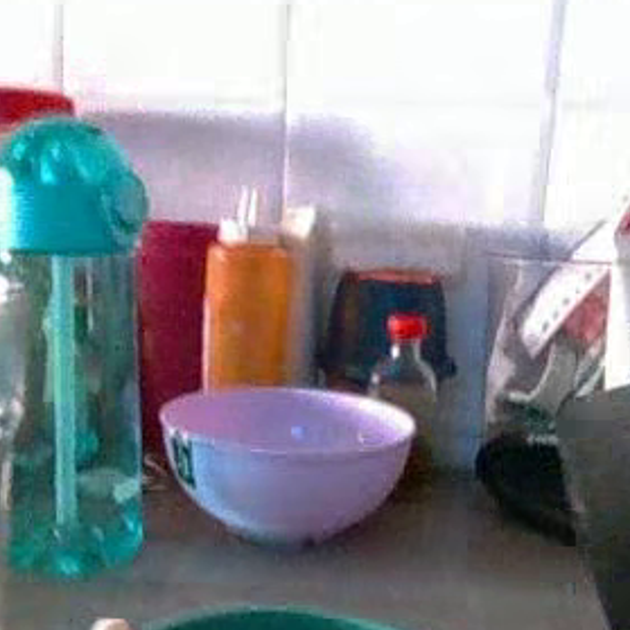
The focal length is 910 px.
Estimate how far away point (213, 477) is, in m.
0.473
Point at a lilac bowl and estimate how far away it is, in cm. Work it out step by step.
Location: (287, 464)
Opposite edges: (175, 466), (403, 466)
Span in the image = 403 - 175 = 228 px
True span ~ 12.2 cm
Distance = focal length * true span / span in the image = 910 * 12.2 / 228 = 48.7 cm
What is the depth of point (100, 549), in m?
0.458
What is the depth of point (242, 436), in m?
0.563
